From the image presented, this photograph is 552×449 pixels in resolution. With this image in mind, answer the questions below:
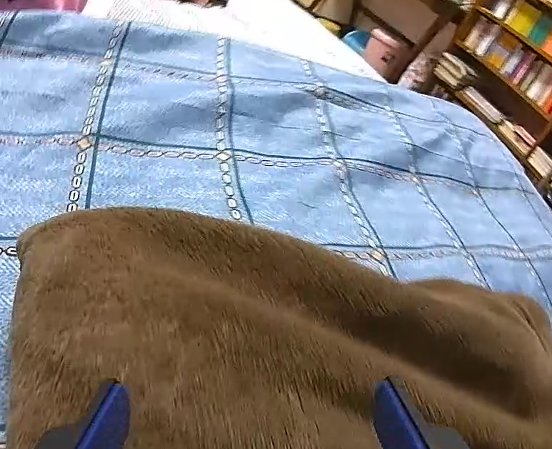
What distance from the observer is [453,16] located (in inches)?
89.17

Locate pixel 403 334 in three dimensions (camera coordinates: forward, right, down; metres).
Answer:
(0.176, 0.054, 0.045)

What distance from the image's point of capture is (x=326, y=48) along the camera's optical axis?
150.1cm

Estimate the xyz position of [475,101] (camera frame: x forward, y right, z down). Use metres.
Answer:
(2.225, 1.112, -0.707)

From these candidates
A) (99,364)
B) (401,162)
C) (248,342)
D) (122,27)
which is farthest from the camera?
(401,162)

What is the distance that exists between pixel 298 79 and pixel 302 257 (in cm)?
42.8

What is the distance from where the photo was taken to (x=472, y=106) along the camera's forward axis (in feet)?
7.378

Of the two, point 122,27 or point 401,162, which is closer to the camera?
point 122,27

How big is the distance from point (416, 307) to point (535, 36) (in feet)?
8.034

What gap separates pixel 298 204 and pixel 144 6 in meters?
1.094

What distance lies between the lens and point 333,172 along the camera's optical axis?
465mm

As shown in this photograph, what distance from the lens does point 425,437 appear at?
0.085m

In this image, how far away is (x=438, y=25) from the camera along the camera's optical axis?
2.245m

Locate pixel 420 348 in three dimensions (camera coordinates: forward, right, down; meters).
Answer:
(0.176, 0.062, 0.052)

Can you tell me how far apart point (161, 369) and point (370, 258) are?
0.280 m

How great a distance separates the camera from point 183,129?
41.3 cm

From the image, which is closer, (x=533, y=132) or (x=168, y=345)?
(x=168, y=345)

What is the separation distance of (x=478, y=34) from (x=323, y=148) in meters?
2.326

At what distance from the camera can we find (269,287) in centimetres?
17.2

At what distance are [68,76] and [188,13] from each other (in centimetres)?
100.9

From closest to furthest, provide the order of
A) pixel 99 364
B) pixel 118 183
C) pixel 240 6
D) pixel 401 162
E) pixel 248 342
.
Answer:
pixel 99 364 → pixel 248 342 → pixel 118 183 → pixel 401 162 → pixel 240 6

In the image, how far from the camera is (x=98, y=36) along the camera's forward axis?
427 millimetres

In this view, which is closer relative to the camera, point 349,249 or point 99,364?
point 99,364
